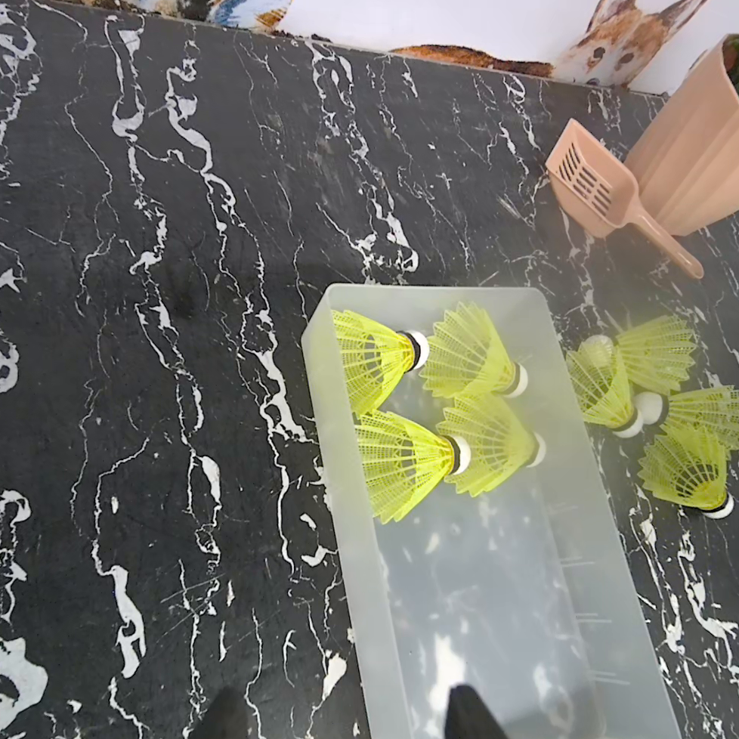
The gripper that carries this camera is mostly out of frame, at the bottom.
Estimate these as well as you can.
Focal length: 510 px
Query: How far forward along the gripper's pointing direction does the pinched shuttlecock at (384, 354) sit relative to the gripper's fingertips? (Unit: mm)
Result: 222 mm
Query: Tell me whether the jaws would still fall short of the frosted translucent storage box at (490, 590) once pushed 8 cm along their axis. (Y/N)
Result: Y
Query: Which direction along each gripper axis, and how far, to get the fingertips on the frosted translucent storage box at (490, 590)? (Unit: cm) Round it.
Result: 9 cm to the right, 16 cm down, 20 cm forward
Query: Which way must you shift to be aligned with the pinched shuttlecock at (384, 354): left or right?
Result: right
